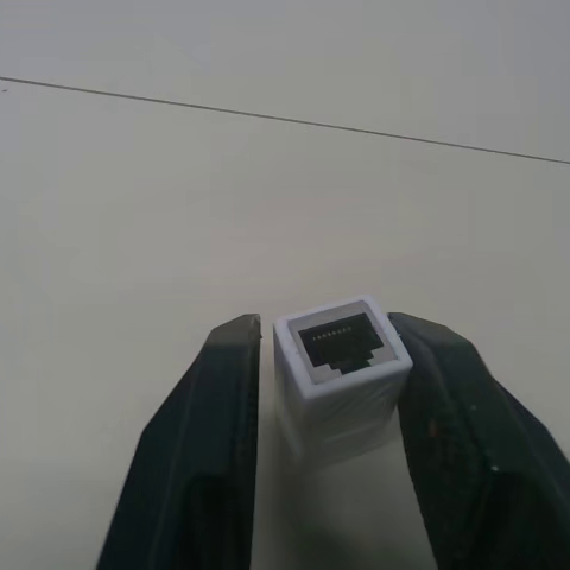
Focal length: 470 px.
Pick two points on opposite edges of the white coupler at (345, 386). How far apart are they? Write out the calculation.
Real size ≈ 2.9 cm
Endpoints: (325, 306), (362, 452)
Size in pixels = √((362 - 325)² + (452 - 306)²) = 151 px
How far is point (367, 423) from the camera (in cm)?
9.4
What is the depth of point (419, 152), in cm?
17.1
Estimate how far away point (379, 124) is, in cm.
18.3
